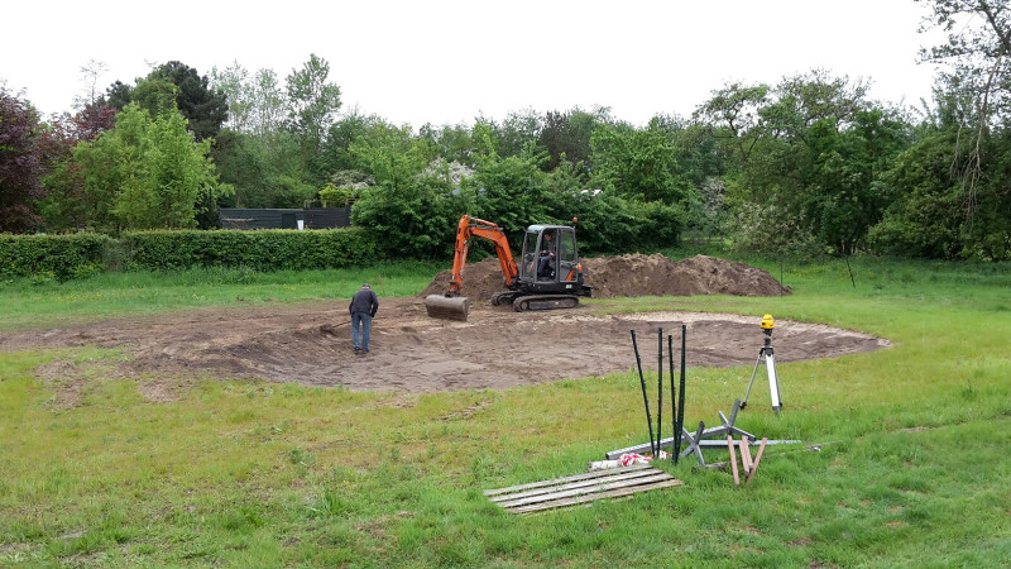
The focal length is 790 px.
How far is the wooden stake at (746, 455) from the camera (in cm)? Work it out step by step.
Edges: (742, 437), (749, 472)
Physical span ~ 34.0 cm
Span in pixels = sqrt((749 - 742)**2 + (472 - 437)**2) = 36 px
Distance from the camera = focal length * physical span / span in pixels = 790 * 34.0 / 36 = 746.1 cm
